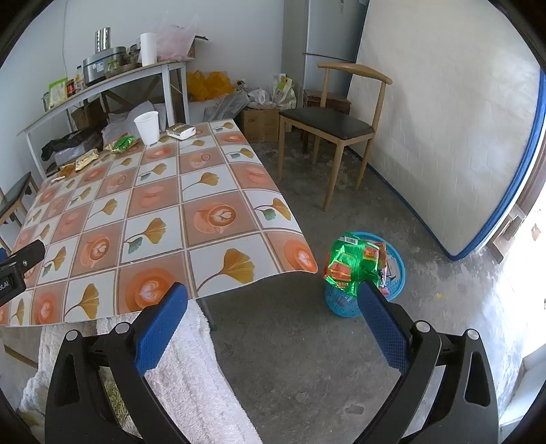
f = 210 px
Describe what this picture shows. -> A black gripper reaches over a grey floor towards a blue bin holding a green and red wrapper, with a flower-tiled table on the left, a wooden chair behind, and a cluttered side table and bags at the back.
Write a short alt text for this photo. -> A room with a floral-patterned table, a wooden chair and a blue bin on a grey floor, seen between black gripper fingers.
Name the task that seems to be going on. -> Putting trash in a bin
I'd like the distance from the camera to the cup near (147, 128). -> 46.0 centimeters
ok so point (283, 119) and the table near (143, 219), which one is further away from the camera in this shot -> point (283, 119)
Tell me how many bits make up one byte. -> Eight bits
